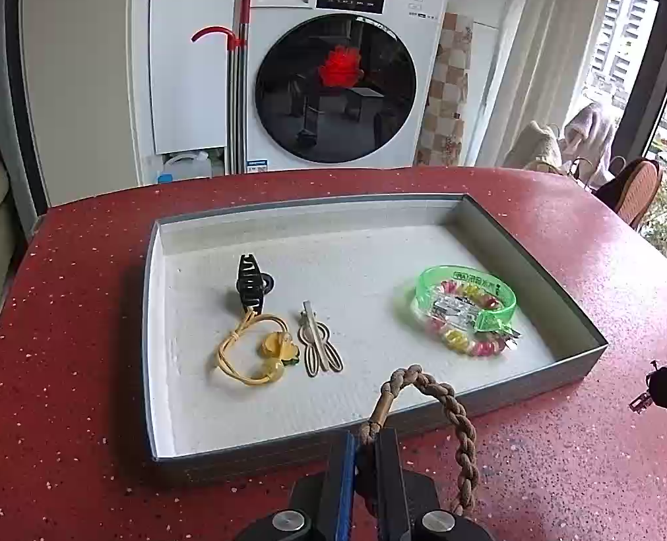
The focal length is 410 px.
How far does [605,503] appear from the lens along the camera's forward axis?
177mm

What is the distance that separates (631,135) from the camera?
951 millimetres

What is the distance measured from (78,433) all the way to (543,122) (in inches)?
51.84

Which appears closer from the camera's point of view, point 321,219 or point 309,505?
point 309,505

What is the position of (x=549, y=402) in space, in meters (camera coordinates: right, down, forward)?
(0.147, 0.086, 0.238)

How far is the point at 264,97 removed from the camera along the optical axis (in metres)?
1.130

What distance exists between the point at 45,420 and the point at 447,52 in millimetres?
1440

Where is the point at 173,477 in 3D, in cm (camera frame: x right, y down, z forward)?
(-7.9, 9.5, 16.5)

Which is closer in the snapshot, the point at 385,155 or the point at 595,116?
the point at 595,116

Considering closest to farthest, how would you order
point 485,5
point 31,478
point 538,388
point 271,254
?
point 31,478
point 538,388
point 271,254
point 485,5

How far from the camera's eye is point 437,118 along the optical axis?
1.366 meters

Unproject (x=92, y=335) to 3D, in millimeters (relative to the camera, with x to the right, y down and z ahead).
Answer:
(-178, 40, 259)

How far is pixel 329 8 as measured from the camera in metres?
1.003

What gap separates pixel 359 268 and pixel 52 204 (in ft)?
3.033

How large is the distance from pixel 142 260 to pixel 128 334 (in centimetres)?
8.8

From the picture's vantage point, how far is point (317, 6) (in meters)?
0.989

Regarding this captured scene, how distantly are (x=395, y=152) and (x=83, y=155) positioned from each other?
978mm

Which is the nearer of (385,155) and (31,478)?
(31,478)

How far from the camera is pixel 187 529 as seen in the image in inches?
6.37

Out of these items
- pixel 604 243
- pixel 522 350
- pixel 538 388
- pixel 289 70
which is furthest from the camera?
pixel 289 70

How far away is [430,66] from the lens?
1.190 m

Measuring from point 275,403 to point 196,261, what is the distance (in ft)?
0.510

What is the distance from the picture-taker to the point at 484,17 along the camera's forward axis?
1.255m
